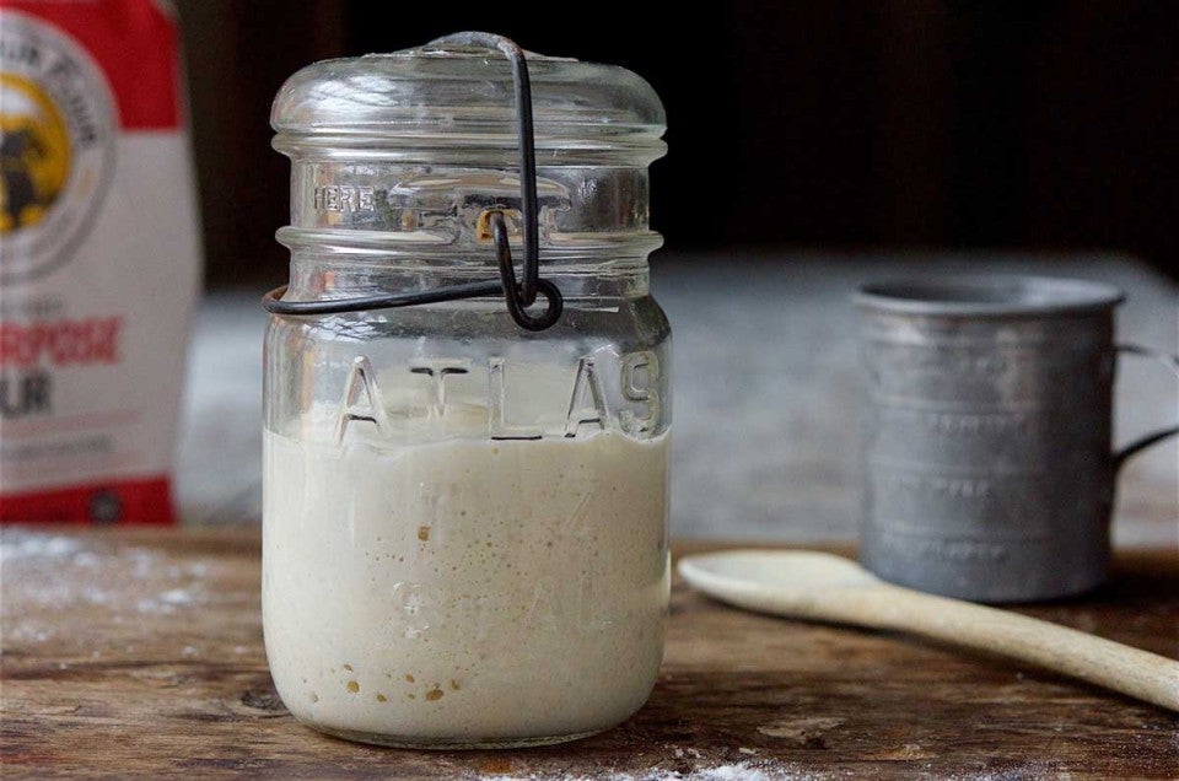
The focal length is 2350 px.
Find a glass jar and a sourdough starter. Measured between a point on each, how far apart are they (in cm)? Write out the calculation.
Glass jar: at (464, 408), depth ≈ 52.7 cm
Sourdough starter: at (466, 585), depth ≈ 52.6 cm
Offset in the image plane ≈ 4.0 cm
Depth offset = 52.7 - 52.6 = 0.1 cm
Straight-line distance = √(offset in the image plane² + depth offset²) = √(4.0² + 0.1²) = 4.0 cm
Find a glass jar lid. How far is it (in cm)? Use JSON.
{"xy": [466, 101], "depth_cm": 52.2}
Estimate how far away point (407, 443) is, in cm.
52.5
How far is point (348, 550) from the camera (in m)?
0.532
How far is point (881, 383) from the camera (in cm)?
68.6
